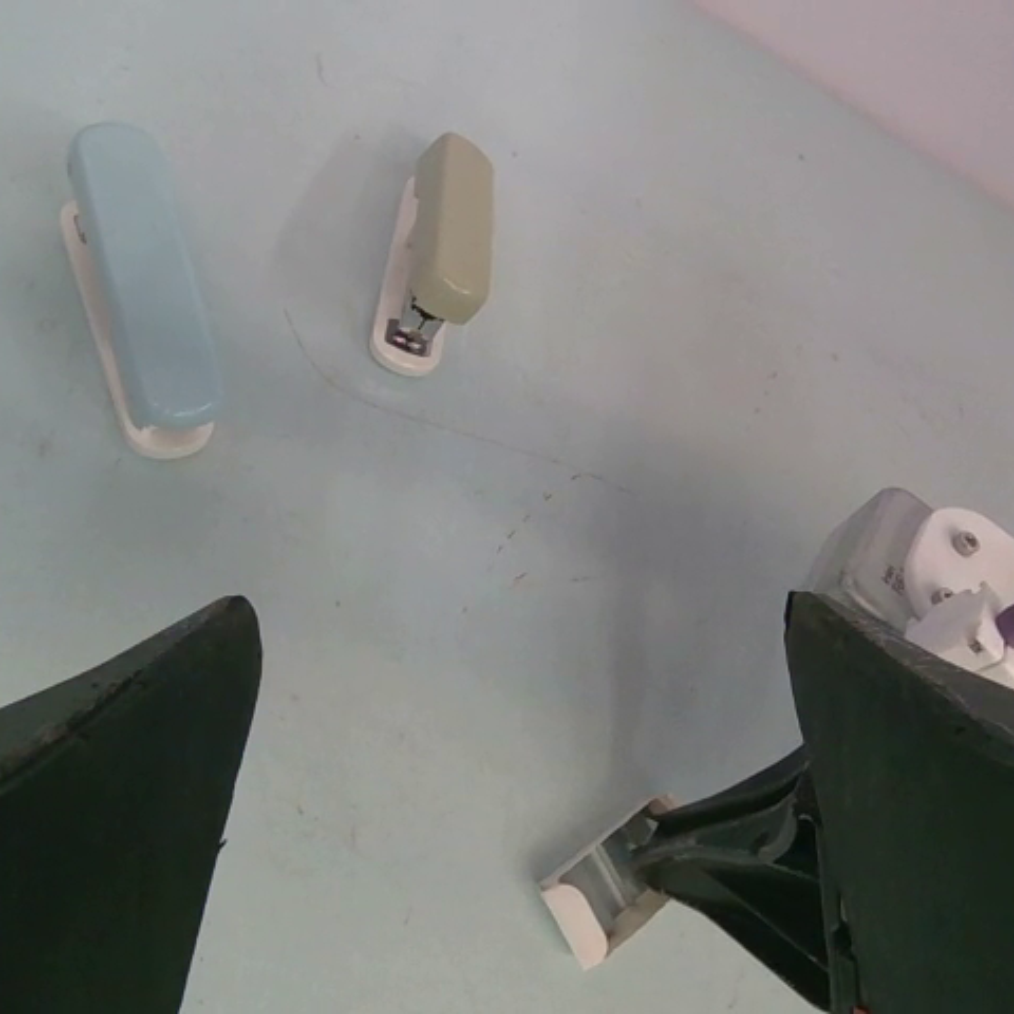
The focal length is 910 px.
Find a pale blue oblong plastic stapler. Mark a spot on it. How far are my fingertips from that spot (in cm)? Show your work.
Where the fingertips would meet: pixel (521, 619), depth ≈ 14.9 cm
Pale blue oblong plastic stapler: pixel (119, 222), depth ≈ 29.0 cm
Ahead = object depth - fingertip depth = 29.0 - 14.9 = 14.1 cm
Right of the fingertips ≈ -13.0 cm
Down from the fingertips ≈ -11.0 cm
Distance = √(ahead² + right² + down²) = √(14.1² + (-13.0)² + (-11.0)²) = 22.1 cm
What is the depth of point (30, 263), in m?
0.321
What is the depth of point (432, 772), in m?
0.317
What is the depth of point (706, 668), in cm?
39.1
